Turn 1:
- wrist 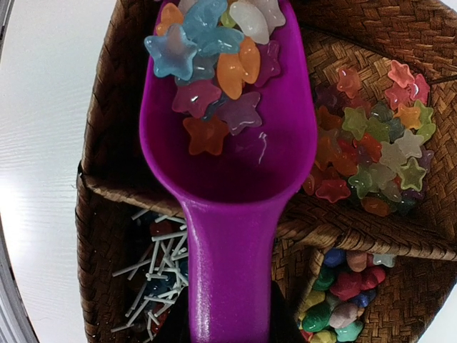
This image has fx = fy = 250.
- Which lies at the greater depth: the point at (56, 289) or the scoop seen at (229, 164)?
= point at (56, 289)
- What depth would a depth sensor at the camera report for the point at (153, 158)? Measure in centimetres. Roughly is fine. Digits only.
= 7
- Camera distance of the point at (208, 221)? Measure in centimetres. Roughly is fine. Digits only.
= 6
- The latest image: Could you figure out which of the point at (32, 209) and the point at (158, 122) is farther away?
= point at (32, 209)
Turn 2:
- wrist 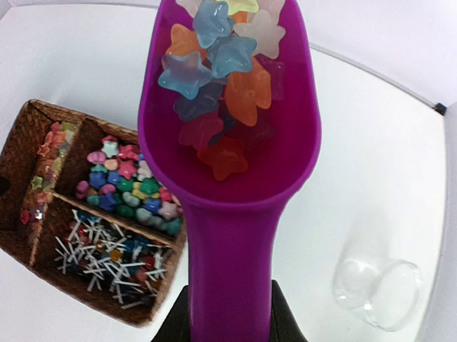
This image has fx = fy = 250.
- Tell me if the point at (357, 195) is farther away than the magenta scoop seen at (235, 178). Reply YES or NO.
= YES.
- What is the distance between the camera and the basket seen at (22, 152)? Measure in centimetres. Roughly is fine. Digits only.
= 27
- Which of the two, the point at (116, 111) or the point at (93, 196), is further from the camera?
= point at (116, 111)
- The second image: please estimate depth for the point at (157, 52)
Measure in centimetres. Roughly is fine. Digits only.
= 8
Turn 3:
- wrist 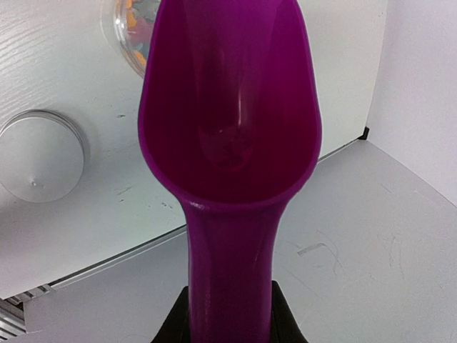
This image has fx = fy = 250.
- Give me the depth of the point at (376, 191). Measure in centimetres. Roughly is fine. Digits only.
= 38
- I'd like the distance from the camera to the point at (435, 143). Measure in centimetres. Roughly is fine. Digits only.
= 34
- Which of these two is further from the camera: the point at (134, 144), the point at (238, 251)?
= point at (134, 144)
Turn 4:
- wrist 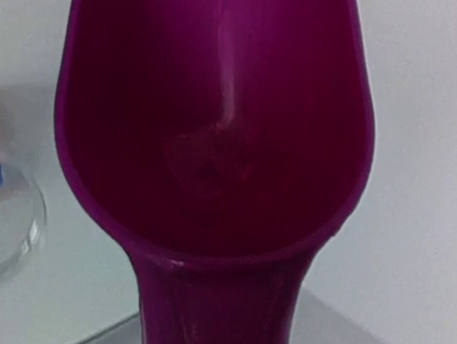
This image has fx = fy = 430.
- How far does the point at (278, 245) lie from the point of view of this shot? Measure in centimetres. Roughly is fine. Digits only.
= 7
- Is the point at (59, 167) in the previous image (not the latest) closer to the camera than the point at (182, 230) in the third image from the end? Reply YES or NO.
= YES.
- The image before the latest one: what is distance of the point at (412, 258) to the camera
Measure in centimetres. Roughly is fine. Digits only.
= 28
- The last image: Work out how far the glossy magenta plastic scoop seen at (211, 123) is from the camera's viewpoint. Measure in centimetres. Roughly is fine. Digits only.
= 11
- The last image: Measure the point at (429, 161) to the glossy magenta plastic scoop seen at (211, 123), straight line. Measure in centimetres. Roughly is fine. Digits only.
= 40
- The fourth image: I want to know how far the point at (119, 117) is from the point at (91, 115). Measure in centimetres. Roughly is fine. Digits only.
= 1
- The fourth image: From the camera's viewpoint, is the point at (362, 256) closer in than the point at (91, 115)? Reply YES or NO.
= NO.
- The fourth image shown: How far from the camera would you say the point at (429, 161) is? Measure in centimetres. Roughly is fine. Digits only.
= 44
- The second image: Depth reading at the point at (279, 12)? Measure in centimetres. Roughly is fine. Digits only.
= 9
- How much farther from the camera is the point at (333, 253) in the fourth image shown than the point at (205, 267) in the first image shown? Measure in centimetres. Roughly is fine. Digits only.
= 50
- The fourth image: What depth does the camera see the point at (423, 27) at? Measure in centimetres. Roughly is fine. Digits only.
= 40
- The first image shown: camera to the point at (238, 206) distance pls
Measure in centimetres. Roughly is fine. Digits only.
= 6
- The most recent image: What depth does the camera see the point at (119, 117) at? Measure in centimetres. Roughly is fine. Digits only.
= 9
